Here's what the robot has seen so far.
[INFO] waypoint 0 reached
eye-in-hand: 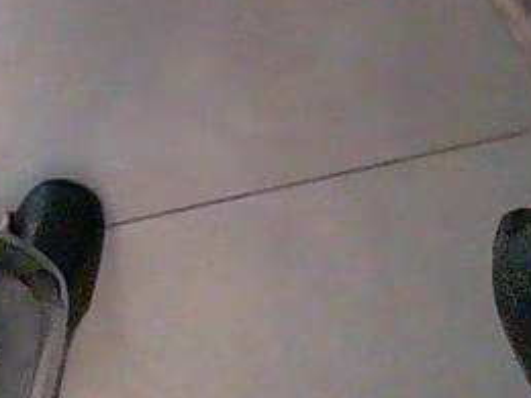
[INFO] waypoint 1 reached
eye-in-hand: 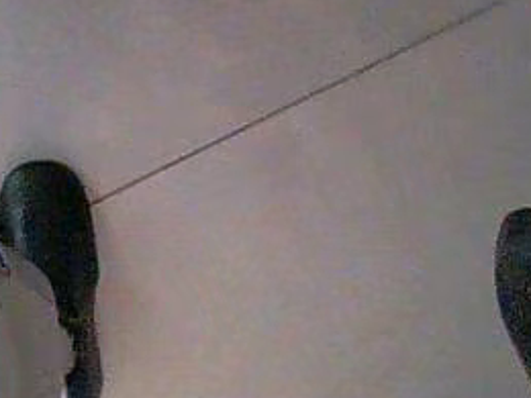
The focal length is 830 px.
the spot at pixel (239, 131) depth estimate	628 mm
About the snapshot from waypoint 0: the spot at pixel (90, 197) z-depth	605 mm
